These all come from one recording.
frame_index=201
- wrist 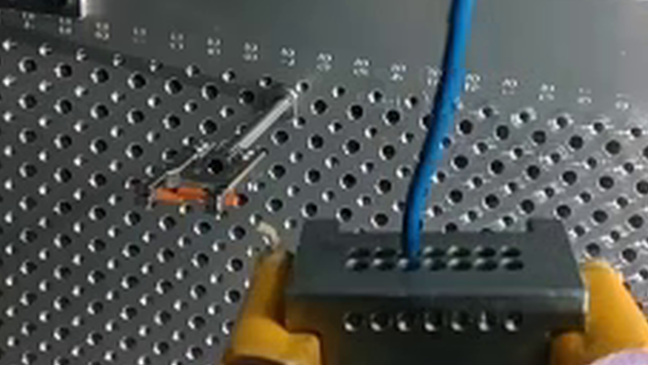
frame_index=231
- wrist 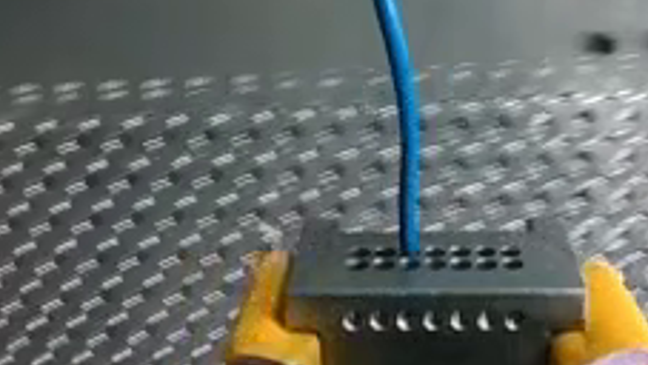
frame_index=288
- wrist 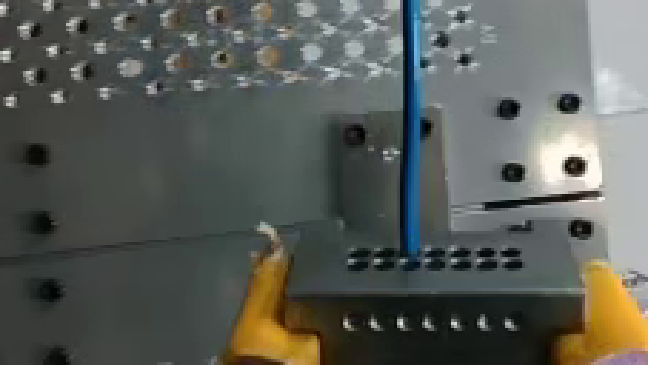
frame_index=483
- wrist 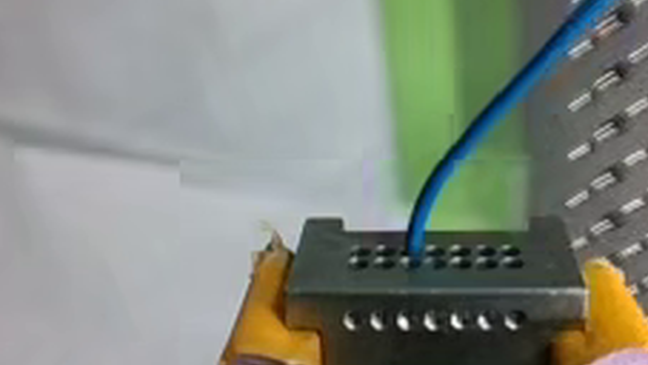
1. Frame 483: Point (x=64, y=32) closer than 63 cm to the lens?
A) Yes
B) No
A
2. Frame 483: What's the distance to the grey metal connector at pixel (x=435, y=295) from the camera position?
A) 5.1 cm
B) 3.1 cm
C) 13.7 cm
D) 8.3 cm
C
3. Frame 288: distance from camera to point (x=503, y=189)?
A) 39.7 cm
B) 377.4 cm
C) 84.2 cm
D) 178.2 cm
A
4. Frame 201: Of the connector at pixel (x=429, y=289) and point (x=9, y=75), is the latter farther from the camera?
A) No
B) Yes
B
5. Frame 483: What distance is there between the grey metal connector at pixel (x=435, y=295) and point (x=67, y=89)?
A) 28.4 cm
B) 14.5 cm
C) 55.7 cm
A
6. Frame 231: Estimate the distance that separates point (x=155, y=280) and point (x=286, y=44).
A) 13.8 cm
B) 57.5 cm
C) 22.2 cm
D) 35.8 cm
A
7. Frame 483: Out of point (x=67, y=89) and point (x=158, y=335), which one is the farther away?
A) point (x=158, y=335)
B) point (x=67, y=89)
A
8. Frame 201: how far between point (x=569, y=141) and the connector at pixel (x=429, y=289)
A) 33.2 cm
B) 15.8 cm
A
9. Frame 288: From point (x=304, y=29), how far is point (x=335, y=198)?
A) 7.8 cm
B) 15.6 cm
A
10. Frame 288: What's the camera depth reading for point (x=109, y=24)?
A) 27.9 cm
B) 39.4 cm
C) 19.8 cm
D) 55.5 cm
B
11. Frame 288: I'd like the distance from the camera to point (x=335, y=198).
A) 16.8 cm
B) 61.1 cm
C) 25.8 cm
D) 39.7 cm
D
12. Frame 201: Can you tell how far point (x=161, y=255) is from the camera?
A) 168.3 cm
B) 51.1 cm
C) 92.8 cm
B
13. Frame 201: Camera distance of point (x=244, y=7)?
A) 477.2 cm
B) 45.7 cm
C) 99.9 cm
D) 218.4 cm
B
